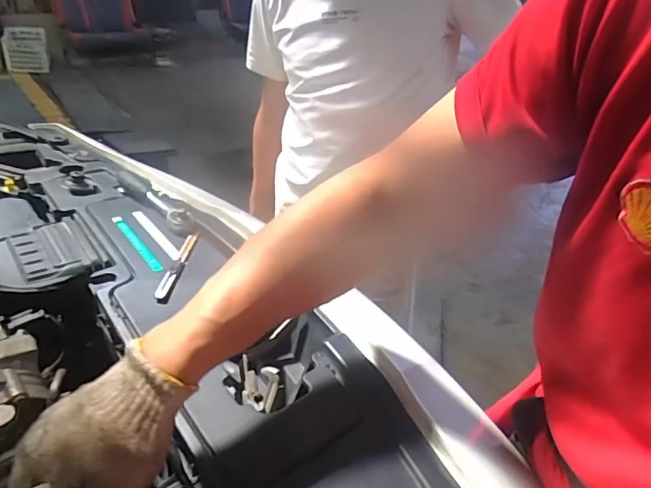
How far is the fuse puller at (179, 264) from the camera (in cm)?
61.1
